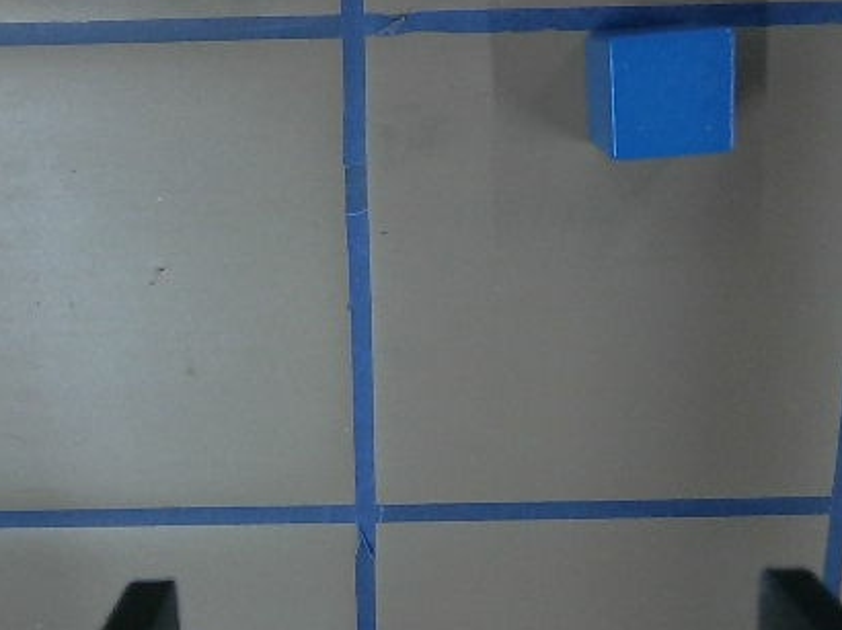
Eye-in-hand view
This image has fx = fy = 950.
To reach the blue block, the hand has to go right.
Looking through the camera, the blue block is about 37.6 cm away.
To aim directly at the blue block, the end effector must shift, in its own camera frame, up.
